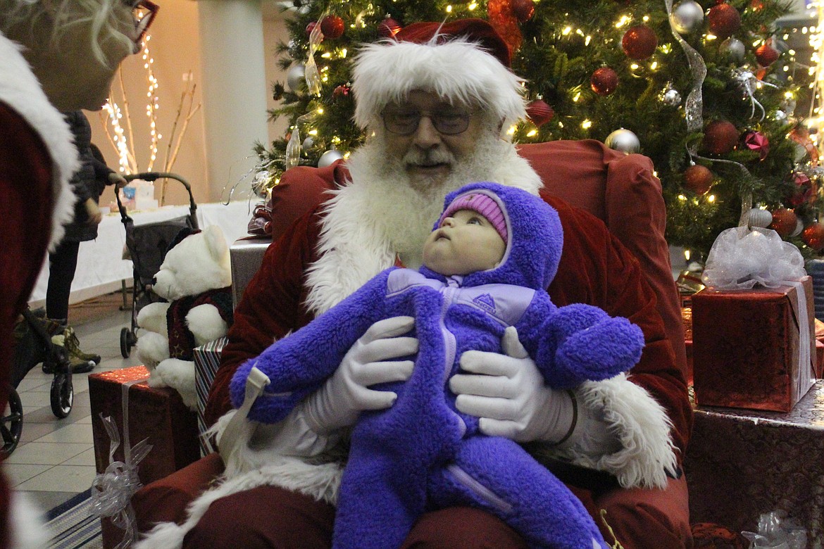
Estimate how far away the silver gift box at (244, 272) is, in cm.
243.8
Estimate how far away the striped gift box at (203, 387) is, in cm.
220.3
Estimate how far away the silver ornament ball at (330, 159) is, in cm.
335.4
